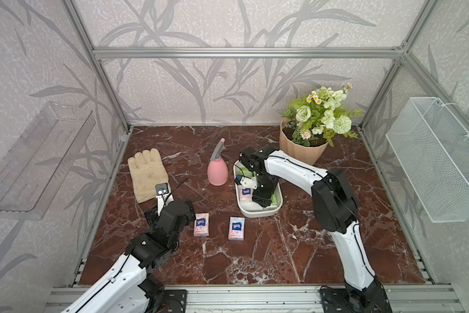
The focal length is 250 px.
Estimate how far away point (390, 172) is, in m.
1.081
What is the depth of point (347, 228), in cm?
58.7
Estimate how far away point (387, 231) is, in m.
0.898
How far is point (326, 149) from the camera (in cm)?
96.6
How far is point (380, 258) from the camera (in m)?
0.840
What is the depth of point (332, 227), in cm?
57.4
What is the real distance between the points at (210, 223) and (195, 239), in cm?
7.6
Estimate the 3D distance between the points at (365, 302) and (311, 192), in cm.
34.5
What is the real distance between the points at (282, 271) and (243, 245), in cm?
15.0
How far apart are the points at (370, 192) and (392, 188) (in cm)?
14.2
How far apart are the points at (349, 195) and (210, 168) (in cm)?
52.4
